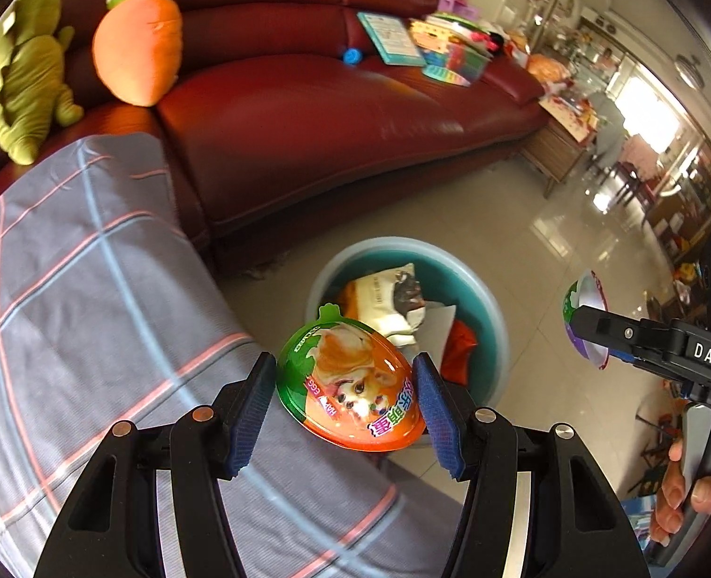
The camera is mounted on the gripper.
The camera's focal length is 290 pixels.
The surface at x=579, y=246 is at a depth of 1.308 metres.
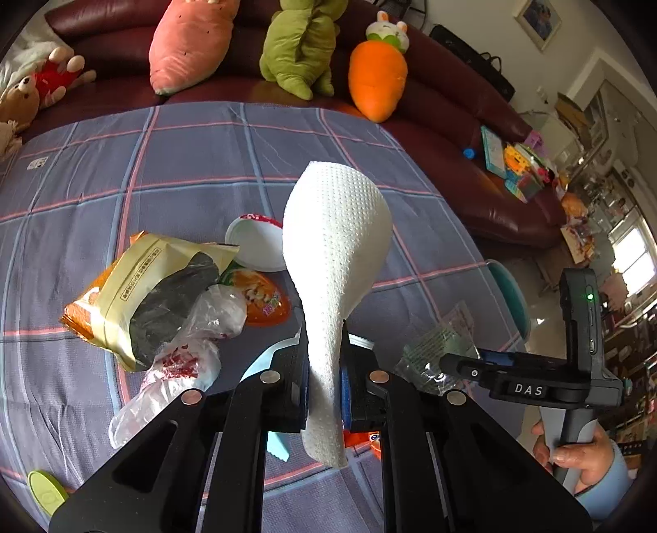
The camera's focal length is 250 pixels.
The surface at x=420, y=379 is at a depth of 0.208 metres.
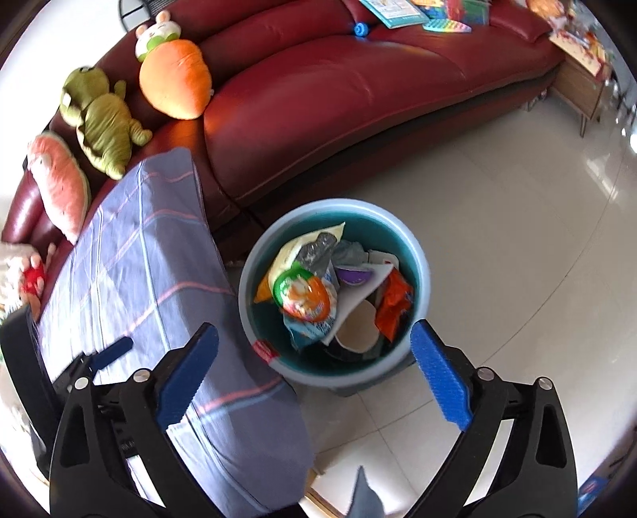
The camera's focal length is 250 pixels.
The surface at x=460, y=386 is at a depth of 0.060 metres.
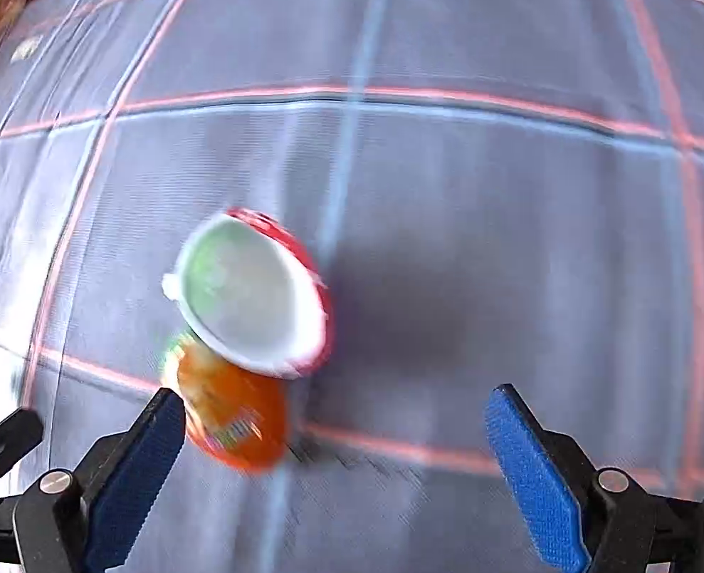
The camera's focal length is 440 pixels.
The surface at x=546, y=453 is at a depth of 0.080 metres.
